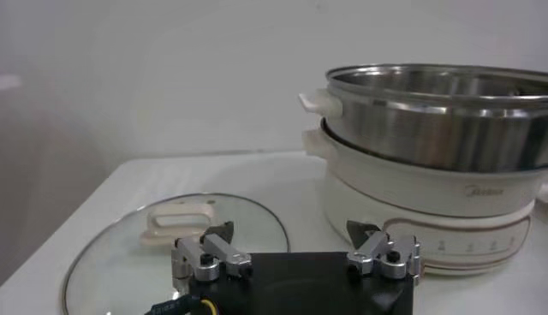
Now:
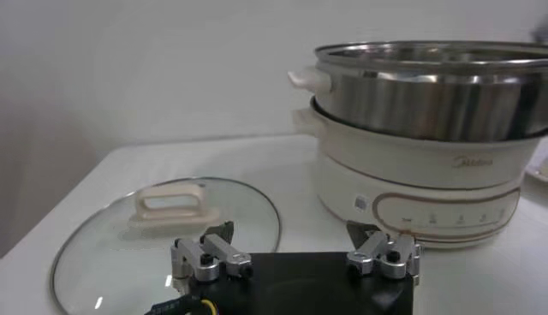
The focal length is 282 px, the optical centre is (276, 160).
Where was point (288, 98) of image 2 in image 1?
[297, 115]
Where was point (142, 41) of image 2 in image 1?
[157, 58]
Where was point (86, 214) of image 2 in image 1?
[98, 228]
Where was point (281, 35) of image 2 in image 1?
[292, 54]
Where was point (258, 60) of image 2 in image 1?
[269, 78]
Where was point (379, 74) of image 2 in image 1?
[390, 103]
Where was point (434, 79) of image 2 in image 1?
[444, 110]
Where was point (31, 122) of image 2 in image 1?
[47, 134]
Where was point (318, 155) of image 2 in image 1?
[328, 176]
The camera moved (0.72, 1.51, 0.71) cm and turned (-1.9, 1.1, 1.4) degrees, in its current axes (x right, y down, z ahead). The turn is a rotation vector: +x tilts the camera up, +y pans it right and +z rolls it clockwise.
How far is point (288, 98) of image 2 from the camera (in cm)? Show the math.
In image 1: (297, 115)
Lens distortion: small
Without the rotation = (297, 115) rotated by (1.9, -1.1, -1.4) degrees = (290, 105)
Parallax in y = 105 − 98 = 7 px, too small to triangulate
Depth by eye ≈ 66.6 cm
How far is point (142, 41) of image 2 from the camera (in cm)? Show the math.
In image 1: (157, 58)
Lens distortion: small
Without the rotation = (157, 58) rotated by (1.9, -1.1, -1.4) degrees = (146, 49)
Parallax in y = 49 − 41 = 8 px, too small to triangulate
Depth by eye ≈ 58.3 cm
